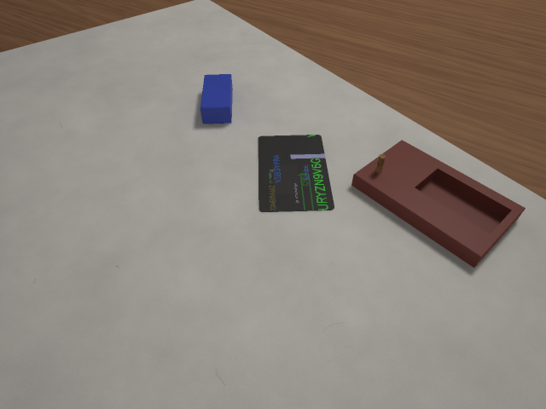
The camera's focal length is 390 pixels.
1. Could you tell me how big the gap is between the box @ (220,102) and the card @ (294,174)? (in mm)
32 mm
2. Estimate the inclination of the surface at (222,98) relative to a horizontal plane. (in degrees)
0°
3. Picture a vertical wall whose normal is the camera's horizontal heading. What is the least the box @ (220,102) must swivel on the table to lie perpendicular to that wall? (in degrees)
3°
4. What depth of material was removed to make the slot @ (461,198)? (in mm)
10 mm
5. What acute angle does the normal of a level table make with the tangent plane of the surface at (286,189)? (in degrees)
90°
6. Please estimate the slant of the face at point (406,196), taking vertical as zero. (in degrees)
90°
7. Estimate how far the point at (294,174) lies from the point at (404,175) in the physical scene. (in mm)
81 mm
